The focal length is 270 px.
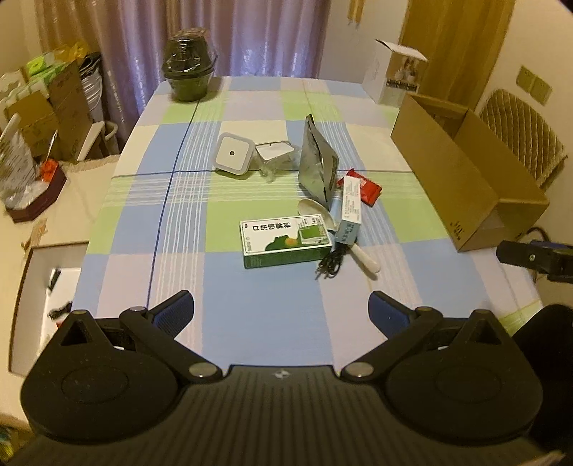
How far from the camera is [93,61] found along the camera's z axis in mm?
986

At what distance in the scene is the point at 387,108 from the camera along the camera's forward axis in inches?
27.43

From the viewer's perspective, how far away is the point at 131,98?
1381 millimetres

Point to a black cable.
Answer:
[331,264]

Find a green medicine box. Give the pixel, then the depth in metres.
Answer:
(285, 243), 0.338 metres

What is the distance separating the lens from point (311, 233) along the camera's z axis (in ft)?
1.15

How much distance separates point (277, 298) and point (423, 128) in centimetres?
42.4

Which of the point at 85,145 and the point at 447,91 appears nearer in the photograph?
the point at 447,91

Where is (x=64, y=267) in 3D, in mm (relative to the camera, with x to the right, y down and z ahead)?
(-608, 109, 560)

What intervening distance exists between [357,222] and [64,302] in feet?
2.35

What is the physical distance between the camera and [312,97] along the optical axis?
0.68 metres

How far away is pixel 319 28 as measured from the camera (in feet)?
4.14

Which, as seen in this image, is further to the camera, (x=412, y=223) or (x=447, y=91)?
(x=447, y=91)

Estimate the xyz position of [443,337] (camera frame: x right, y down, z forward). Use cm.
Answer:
(5.8, 3.9, 7.8)

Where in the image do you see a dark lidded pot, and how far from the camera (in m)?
[188, 79], 0.540 m

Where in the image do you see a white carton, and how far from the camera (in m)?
[398, 77], 0.628 m

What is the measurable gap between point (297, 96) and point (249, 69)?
3.454ft

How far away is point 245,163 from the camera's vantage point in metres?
0.44

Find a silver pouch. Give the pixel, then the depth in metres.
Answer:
(317, 169), 0.367 metres

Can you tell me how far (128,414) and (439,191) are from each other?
0.52 meters

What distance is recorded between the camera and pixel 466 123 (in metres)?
0.54

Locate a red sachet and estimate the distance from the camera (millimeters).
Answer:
[369, 188], 442 millimeters

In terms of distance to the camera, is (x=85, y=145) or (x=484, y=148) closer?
(x=484, y=148)
